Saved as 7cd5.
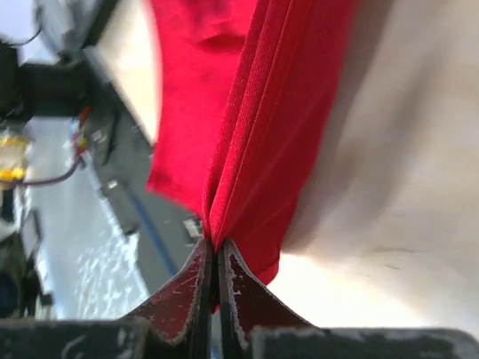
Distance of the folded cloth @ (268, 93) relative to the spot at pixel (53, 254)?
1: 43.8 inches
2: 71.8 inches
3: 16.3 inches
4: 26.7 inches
4
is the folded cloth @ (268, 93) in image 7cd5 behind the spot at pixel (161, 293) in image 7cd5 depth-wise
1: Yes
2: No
1
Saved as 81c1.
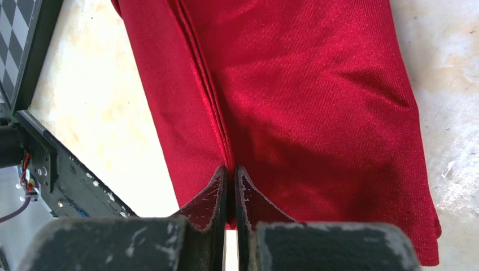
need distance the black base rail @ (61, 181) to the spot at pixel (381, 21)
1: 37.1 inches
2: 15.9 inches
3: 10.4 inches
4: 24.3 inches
2
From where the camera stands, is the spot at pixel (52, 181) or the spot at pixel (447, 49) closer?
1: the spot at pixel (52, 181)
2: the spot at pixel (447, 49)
2
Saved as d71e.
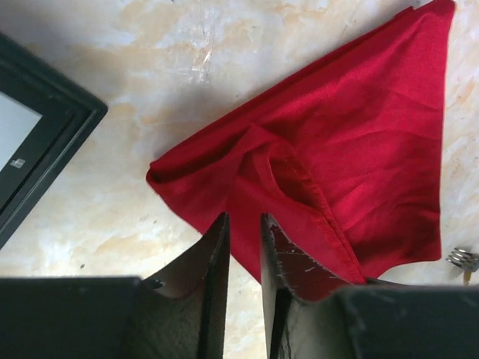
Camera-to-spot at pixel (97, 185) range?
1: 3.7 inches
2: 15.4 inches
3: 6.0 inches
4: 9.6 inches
3
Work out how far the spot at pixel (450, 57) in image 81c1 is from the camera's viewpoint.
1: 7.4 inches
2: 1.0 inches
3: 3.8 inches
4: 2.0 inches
3
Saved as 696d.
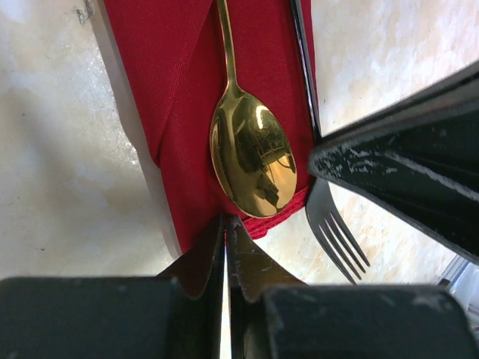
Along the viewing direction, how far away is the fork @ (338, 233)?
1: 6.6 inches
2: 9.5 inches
2
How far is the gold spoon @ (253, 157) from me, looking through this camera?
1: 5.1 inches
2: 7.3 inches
1
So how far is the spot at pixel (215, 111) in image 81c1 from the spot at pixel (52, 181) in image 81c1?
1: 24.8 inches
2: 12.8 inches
2
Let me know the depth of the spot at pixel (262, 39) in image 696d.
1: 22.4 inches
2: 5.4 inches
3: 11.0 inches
2
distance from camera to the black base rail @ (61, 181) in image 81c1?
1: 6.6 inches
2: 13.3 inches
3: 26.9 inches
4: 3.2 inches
2
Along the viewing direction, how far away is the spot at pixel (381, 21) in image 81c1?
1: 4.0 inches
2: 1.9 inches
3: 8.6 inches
1
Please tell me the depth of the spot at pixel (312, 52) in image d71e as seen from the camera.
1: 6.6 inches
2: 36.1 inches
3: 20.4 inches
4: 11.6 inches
1
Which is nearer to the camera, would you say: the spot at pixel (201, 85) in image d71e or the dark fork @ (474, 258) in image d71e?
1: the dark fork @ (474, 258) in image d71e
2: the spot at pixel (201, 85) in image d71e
2
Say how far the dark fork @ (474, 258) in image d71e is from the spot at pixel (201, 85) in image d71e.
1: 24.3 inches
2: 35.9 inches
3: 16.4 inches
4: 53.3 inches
3
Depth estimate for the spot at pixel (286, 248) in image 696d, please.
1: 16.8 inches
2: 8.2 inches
2
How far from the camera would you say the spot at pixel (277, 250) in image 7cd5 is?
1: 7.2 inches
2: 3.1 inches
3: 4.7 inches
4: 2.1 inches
1
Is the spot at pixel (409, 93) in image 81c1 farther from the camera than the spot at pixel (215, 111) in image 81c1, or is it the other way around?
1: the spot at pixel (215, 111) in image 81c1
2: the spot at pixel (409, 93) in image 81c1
1
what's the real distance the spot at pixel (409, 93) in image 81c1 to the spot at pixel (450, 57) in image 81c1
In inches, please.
0.8 inches.
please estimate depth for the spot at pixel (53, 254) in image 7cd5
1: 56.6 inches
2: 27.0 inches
2
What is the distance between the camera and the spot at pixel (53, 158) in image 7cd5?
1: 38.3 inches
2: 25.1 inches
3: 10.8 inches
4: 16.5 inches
2
